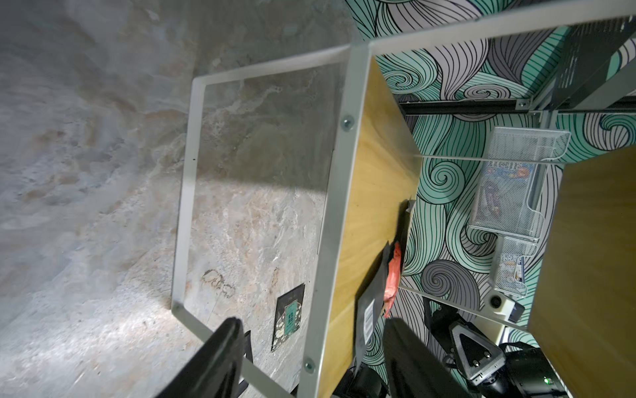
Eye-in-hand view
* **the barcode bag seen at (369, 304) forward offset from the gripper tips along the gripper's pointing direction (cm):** 6.7
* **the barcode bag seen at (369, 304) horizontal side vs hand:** right
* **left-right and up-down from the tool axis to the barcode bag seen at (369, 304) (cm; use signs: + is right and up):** 4.6, -6.6
